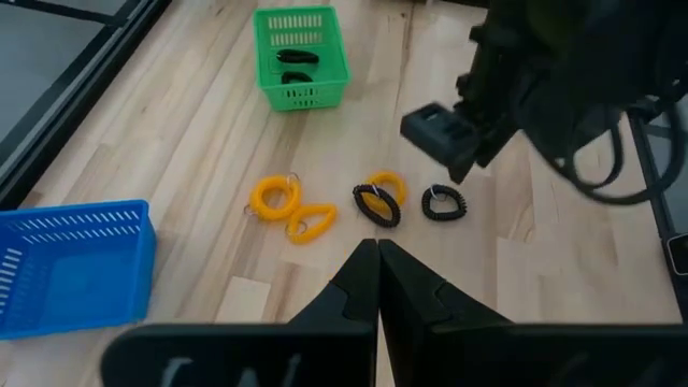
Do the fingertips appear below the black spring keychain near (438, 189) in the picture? Yep.
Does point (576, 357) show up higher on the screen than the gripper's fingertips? Nope.
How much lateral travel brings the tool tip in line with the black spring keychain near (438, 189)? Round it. Right 10cm.
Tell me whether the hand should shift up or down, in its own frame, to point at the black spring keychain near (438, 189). Down.
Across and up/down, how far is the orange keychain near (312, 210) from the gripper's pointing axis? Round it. Left 5cm, down 9cm.
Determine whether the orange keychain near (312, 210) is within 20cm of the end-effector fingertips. Nope.
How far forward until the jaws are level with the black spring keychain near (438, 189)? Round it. 30cm.
